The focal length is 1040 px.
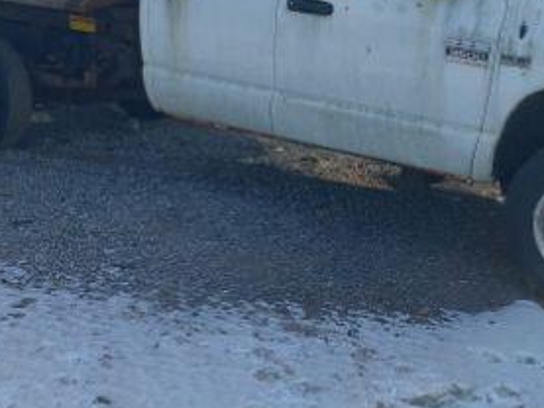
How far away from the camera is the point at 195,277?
4.81 m

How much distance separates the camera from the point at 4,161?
6707 mm

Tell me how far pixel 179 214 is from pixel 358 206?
107 cm

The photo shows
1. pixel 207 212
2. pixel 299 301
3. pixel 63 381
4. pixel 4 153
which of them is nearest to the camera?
pixel 63 381

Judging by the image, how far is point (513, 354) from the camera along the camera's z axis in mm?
4140

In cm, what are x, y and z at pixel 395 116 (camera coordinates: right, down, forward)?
(60, -42, 501)

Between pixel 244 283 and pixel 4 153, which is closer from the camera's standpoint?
pixel 244 283

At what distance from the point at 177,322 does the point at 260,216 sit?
154 cm

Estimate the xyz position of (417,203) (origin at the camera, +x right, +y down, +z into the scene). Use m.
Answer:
(0.88, -0.01, 6.26)

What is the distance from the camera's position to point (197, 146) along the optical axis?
7.44 metres

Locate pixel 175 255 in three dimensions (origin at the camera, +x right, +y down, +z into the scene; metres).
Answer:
(-0.46, 0.25, 5.09)

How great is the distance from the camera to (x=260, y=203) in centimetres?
604

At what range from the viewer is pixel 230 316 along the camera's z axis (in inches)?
173

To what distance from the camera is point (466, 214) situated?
6076 mm

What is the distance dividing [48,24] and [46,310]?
2.68m

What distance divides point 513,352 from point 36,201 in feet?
9.56

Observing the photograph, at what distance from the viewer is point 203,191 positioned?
20.5 feet

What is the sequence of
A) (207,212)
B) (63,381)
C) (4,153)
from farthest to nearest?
1. (4,153)
2. (207,212)
3. (63,381)

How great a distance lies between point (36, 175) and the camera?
6.41 metres

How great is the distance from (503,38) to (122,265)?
6.72 ft

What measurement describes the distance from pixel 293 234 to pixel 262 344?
142 cm

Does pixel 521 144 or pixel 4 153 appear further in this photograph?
pixel 4 153

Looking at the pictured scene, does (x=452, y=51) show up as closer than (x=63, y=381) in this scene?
No
